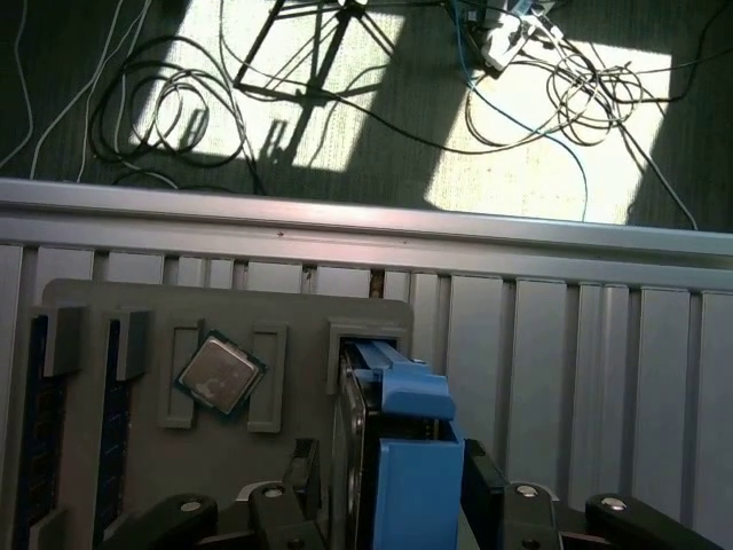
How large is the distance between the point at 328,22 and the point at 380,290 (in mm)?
1066

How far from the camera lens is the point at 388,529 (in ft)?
0.33

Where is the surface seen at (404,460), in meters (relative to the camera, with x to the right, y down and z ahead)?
(0.008, 0.040, 0.101)

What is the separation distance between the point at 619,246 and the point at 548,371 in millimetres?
88

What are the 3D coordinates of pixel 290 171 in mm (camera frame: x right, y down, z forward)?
(-186, -267, 1100)

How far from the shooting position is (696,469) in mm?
275

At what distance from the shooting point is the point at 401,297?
26.8 cm

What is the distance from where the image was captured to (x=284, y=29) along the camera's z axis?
1106 millimetres

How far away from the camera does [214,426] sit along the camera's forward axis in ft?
0.82

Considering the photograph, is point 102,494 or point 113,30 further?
point 113,30

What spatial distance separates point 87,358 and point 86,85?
1.12 metres

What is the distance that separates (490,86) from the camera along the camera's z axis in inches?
44.45

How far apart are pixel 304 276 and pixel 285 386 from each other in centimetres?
6.3

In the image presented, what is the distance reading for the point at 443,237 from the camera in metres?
0.27

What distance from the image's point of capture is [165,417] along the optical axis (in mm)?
241

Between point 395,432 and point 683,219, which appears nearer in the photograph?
point 395,432

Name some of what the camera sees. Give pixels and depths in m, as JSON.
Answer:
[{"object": "desk", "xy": [573, 344], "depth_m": 0.274}, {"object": "disk", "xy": [410, 453], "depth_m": 0.101}, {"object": "grey holder", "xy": [150, 308], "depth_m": 0.248}]

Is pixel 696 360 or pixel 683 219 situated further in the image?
pixel 683 219
